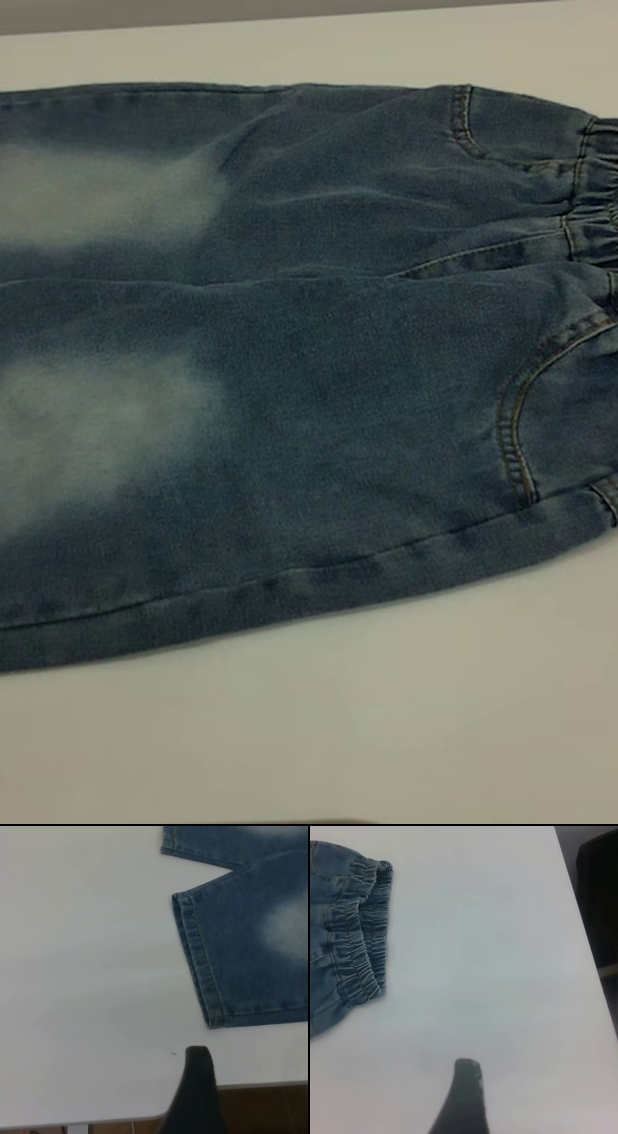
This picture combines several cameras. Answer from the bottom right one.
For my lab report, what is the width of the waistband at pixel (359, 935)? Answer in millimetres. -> Around 71 millimetres.
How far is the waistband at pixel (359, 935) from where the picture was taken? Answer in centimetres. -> Around 50 centimetres.
